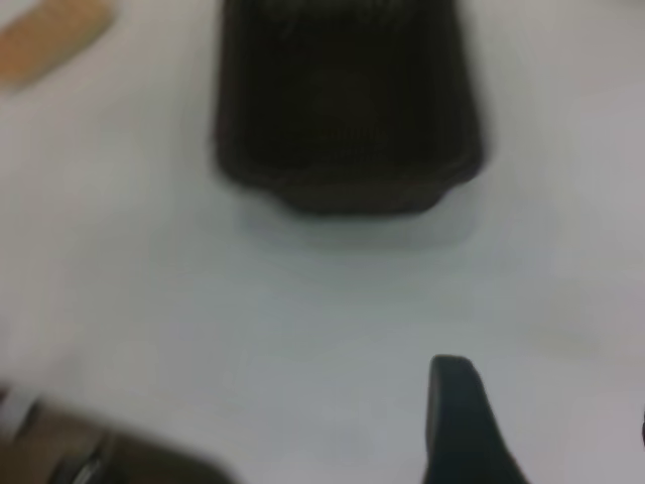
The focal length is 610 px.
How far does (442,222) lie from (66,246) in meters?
0.32

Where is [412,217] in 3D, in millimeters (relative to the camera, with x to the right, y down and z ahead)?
(80, -25, 515)

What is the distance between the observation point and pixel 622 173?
527 mm

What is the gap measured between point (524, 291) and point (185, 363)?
264mm

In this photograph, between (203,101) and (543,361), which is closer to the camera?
(543,361)

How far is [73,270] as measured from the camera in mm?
503

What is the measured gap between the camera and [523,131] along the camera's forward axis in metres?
0.56

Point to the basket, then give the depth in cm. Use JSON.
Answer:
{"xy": [348, 106], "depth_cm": 55.9}

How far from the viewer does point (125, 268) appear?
19.76 inches

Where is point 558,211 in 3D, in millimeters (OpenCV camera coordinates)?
(200, -30, 511)

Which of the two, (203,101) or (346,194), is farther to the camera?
(203,101)

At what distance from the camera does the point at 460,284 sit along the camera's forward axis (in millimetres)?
481

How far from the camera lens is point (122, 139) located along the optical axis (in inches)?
22.30

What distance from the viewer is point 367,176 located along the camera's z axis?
42.2 cm

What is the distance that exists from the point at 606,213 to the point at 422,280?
0.542 ft

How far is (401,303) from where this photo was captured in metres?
0.48

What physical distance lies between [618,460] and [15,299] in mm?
459
